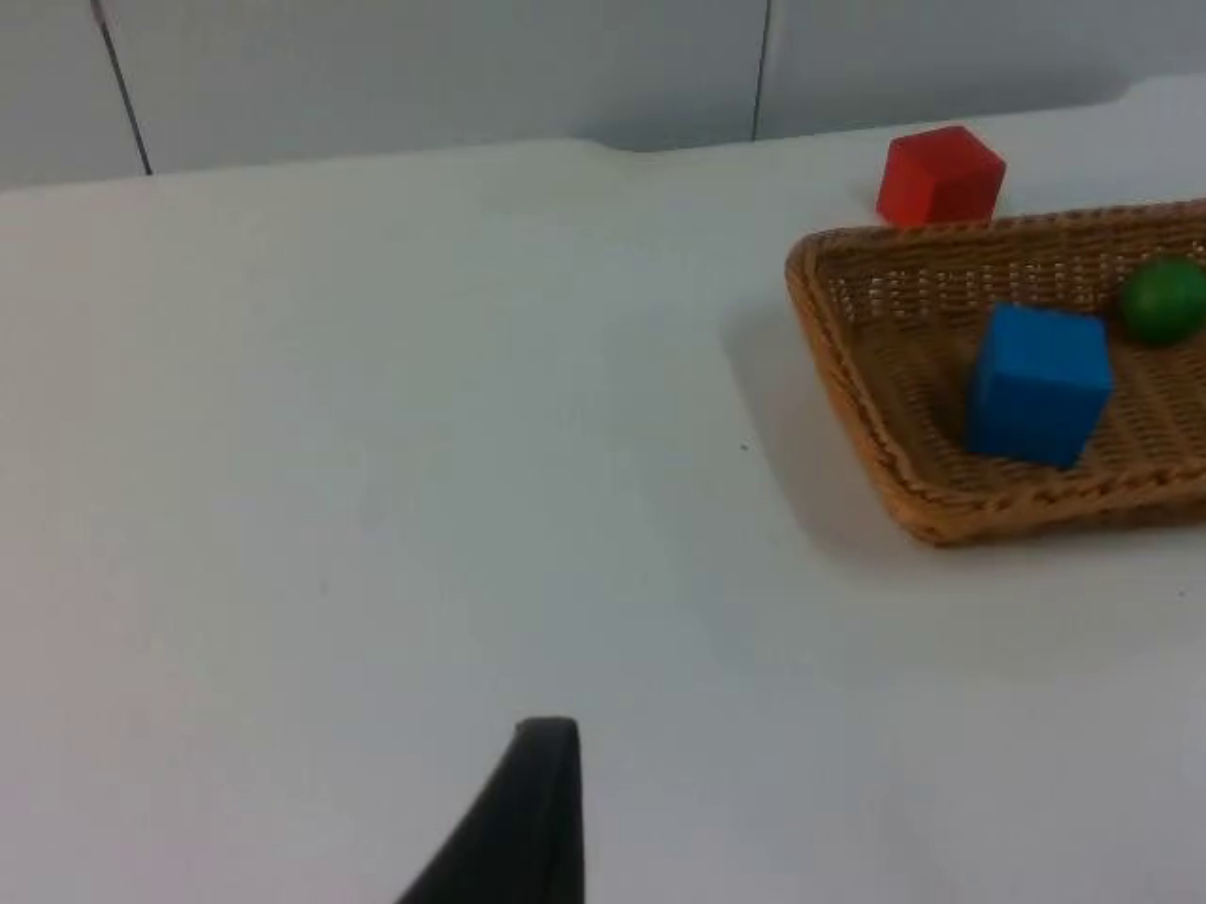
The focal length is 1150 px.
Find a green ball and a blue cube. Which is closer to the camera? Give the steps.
Green ball: pixel (1161, 306), depth ≈ 58.5 cm
Blue cube: pixel (1041, 381), depth ≈ 50.8 cm
Compare the depths: 50.8 < 58.5
Answer: blue cube
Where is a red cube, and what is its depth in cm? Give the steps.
Location: (945, 177)
Endpoints: (882, 181), (1005, 169)
Span in pixels = sqrt((1005 - 882)^2 + (181 - 169)^2) = 124 px
True span ≈ 7.0 cm
Depth = focal length * true span / span in pixels = 1150 * 7.0 / 124 = 64.9 cm
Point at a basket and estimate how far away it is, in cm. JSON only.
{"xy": [894, 306], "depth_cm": 60.1}
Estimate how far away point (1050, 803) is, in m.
0.440
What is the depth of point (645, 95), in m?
0.765
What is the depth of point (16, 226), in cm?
68.0
